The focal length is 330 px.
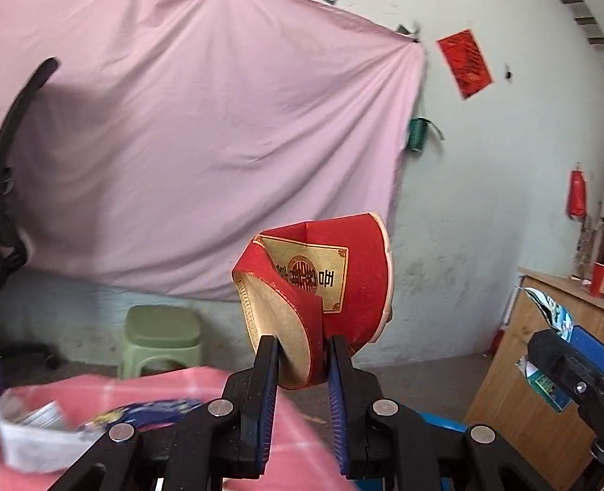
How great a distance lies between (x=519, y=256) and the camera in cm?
170.3

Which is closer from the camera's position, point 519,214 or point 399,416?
point 399,416

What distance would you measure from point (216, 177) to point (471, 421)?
39.91 inches

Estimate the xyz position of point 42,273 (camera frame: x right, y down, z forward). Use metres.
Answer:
(-0.857, 0.078, 0.819)

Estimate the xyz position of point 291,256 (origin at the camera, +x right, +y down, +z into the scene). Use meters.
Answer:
(-0.004, 0.004, 0.125)

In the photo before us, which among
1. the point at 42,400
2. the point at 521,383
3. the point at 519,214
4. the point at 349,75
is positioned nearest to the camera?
the point at 42,400

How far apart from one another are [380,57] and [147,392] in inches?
48.56

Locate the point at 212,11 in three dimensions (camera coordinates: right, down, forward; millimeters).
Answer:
(-284, -755, 818)

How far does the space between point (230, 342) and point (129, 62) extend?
102.3 cm

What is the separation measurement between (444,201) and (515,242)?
2.382ft

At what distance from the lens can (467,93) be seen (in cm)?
128.4

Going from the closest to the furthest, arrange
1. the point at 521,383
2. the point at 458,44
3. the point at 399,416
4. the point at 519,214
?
the point at 399,416, the point at 521,383, the point at 458,44, the point at 519,214

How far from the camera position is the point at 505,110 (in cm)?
140.5

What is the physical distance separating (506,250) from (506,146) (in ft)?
1.960

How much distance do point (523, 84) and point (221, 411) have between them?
2.166m

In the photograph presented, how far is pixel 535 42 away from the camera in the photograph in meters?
1.440

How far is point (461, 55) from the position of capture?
1230 mm

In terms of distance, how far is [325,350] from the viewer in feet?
0.358

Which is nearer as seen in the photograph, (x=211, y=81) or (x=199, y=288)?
(x=211, y=81)

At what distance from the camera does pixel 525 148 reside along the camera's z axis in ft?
5.003

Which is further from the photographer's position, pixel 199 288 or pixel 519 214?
pixel 519 214

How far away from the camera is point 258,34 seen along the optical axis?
89.2 centimetres

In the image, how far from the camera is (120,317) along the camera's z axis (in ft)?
3.171
